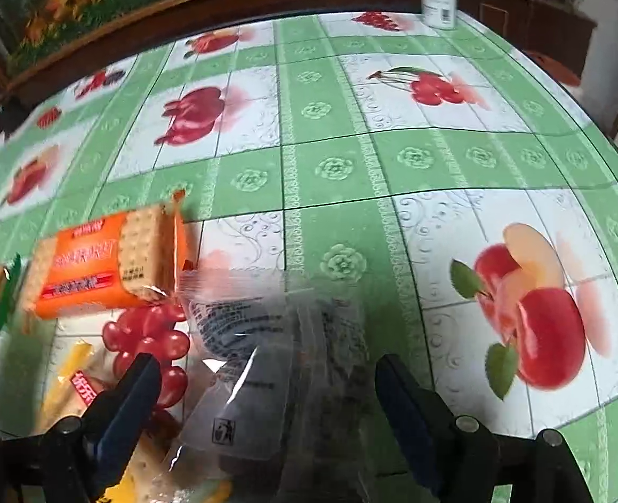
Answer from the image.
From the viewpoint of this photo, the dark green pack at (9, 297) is 15.8 centimeters away.
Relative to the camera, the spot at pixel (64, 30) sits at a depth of 71.5 centimeters.
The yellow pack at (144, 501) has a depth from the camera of 8.5 centimeters.
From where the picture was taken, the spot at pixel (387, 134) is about 20.6 centimeters away.
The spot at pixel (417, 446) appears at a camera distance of 7.1 centimeters.
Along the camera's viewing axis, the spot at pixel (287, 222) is 17.3 centimeters out.
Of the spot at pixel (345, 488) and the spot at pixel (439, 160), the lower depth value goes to the spot at pixel (345, 488).
